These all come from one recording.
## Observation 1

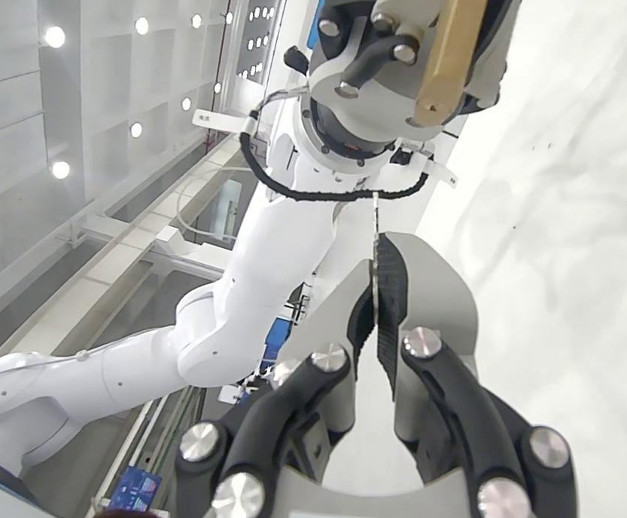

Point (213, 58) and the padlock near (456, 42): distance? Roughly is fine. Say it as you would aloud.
Six hundred ninety-two centimetres
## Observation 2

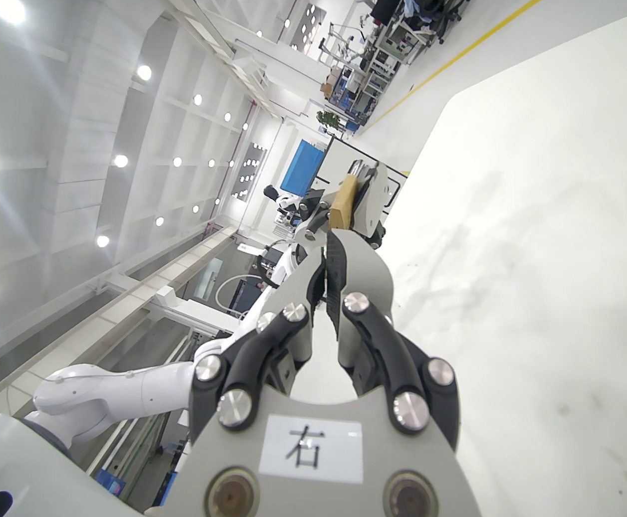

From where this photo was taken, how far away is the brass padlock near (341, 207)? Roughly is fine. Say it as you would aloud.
Sixteen centimetres
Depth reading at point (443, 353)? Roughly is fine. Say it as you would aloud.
Twenty-seven centimetres
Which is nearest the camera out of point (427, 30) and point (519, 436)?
Point (519, 436)
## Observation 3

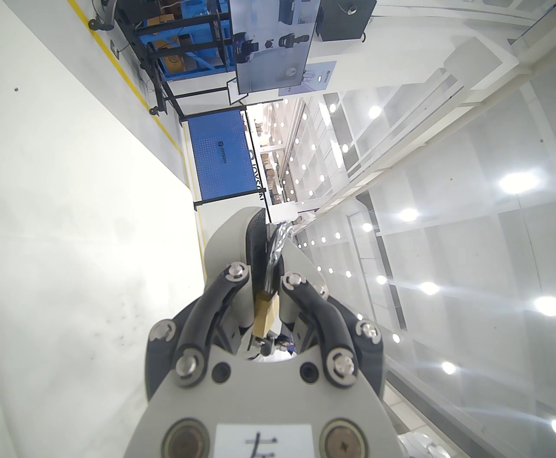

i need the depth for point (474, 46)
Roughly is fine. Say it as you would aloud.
Two hundred fifty-seven centimetres
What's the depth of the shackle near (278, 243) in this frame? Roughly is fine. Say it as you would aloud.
Eleven centimetres
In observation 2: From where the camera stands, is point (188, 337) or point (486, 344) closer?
Point (486, 344)
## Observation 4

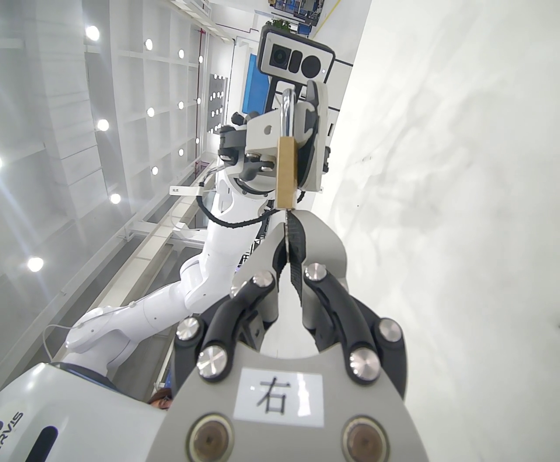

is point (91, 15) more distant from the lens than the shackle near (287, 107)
Yes
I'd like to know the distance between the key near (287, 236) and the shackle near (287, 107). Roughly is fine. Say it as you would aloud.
Seven centimetres
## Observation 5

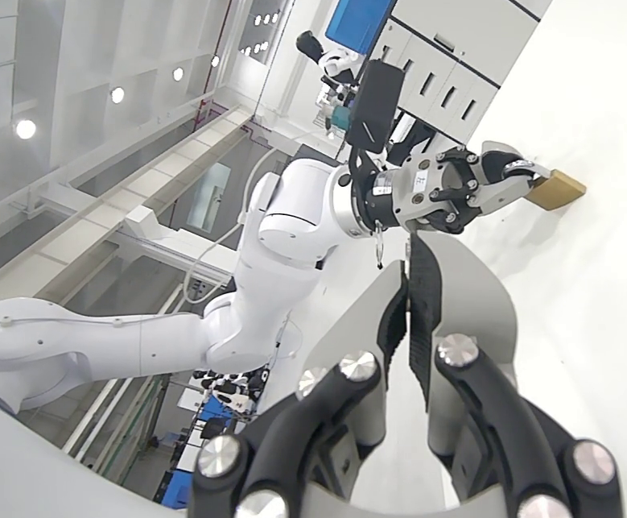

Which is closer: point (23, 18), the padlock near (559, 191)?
The padlock near (559, 191)
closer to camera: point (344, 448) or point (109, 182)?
Point (344, 448)
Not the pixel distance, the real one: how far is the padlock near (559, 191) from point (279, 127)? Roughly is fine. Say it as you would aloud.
Six hundred forty-three centimetres
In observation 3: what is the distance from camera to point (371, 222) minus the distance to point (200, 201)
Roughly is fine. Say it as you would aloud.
One hundred fifty-two centimetres
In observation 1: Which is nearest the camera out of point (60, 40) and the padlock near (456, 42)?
The padlock near (456, 42)
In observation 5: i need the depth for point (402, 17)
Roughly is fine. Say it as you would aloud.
One hundred eighty-four centimetres
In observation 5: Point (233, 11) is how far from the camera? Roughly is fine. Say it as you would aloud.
Six hundred three centimetres
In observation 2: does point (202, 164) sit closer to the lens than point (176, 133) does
No
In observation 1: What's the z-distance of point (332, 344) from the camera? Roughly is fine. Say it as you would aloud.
Nine centimetres
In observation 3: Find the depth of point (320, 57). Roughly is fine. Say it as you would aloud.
Two hundred seventy-five centimetres
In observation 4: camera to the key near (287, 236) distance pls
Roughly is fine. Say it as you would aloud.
Twelve centimetres
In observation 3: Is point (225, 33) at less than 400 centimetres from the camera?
Yes
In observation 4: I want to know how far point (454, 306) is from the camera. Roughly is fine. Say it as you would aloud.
Fourteen centimetres
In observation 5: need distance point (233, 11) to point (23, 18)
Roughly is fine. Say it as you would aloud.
Three hundred nineteen centimetres
